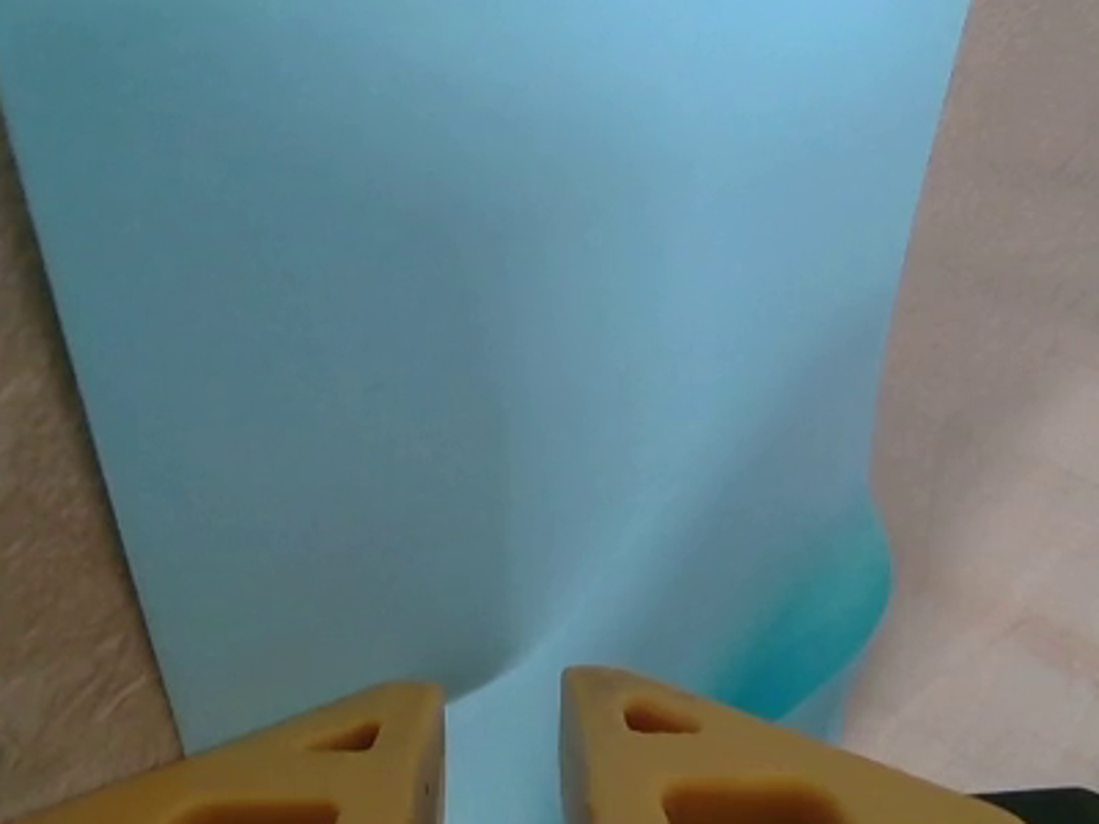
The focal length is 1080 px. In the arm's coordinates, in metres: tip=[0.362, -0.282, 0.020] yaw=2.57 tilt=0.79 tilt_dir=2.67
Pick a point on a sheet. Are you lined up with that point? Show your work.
Sheet: at (493, 223)
Where the gripper would land if lowered vertically: (463, 697)
Gap right in the image ≈ 0.000 m
Gap up in the image ≈ 0.044 m
Image right, in the arm's axes = (cos(yaw), sin(yaw)) = (cos(2.57), sin(2.57)) = (-0.841, 0.541)
Image up, in the arm's axes = (-sin(yaw), cos(yaw)) = (-0.541, -0.841)
Move = gap right × image right + gap up × image up = 0.000 × (-0.841, 0.541) + 0.044 × (-0.541, -0.841) = (-0.024, -0.037) m
New position = tip + move = (0.362, -0.282) + (-0.024, -0.037) = (0.338, -0.319) m
Length of the move = √((-0.024)² + (-0.037)²) = 0.044 m
Lined up (within 0.02 m)? 0.044 ≥ 0.02, so no
